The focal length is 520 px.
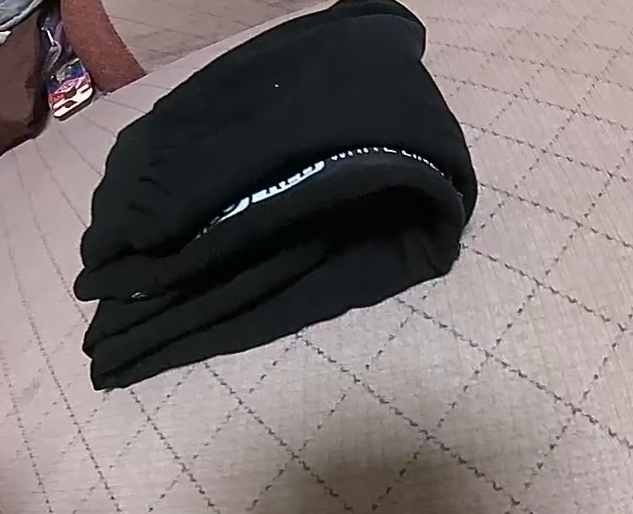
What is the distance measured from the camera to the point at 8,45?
21.58 inches

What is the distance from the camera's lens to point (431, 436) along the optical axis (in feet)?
0.479

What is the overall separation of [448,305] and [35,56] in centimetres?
62.4

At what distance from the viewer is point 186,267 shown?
19.5 cm

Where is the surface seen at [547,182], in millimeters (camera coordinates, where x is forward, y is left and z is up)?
(198, -93, 35)

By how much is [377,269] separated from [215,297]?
0.208 feet

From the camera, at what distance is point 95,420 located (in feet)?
0.699

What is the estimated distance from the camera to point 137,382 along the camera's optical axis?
0.710 feet

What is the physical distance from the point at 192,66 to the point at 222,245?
360mm

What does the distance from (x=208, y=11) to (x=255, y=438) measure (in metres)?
0.503

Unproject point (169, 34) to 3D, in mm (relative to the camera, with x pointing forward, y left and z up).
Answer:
(547, 168, 266)

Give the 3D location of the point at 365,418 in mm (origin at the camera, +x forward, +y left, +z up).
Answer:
(160, -16, -52)

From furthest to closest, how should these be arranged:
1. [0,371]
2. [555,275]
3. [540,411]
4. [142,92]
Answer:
[142,92] → [0,371] → [555,275] → [540,411]

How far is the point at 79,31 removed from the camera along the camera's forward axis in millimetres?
561

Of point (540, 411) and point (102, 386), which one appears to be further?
point (102, 386)

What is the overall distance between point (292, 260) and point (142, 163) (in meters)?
0.109

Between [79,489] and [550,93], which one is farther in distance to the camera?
[550,93]

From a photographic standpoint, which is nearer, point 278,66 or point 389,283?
point 389,283

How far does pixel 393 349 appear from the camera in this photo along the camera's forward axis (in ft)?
0.571

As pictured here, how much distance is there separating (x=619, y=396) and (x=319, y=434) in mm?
96

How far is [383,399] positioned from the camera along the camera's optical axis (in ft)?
0.531

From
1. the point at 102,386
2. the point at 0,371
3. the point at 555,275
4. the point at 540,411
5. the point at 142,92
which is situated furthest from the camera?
the point at 142,92

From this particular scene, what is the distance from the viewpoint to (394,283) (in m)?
0.188
